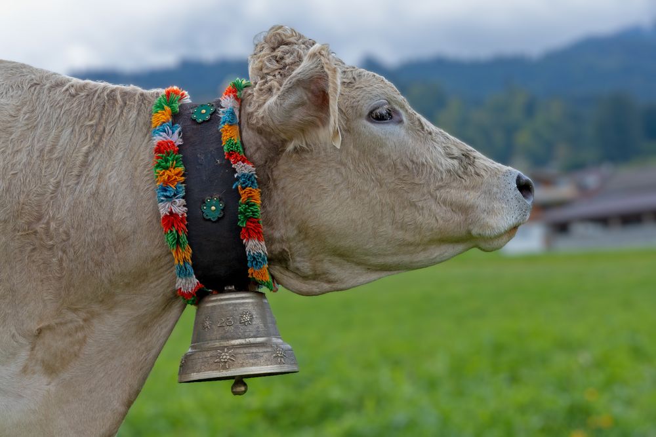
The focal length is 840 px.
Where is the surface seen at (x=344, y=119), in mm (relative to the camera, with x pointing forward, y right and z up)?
(2645, 50, 310)

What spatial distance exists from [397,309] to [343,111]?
29518 millimetres

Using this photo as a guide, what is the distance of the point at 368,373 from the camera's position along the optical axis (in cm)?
1669

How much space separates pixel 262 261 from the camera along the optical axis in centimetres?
244

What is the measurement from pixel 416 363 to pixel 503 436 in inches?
297

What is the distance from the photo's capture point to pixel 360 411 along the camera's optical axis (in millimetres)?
13219

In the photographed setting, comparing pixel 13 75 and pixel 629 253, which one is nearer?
pixel 13 75

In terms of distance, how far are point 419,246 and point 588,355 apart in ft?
48.7

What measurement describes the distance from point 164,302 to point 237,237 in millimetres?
327

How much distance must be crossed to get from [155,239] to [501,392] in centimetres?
1197

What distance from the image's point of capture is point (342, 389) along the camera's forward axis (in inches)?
571

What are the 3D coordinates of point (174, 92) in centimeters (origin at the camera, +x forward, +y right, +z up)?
(261, -47, 39)

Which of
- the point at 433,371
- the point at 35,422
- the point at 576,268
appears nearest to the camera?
the point at 35,422

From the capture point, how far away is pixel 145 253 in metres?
2.46

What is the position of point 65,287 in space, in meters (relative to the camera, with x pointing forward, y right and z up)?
(2.42, -0.75, -0.20)

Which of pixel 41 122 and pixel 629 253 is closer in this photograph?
pixel 41 122

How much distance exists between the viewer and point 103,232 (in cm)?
243

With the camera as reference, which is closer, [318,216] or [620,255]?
[318,216]

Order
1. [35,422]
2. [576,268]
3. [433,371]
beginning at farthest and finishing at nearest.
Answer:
[576,268] → [433,371] → [35,422]

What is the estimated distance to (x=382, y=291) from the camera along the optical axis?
40.0 metres

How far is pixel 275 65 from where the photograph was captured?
267 cm

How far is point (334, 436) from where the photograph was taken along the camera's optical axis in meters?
11.0

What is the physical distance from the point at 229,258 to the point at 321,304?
3331 cm
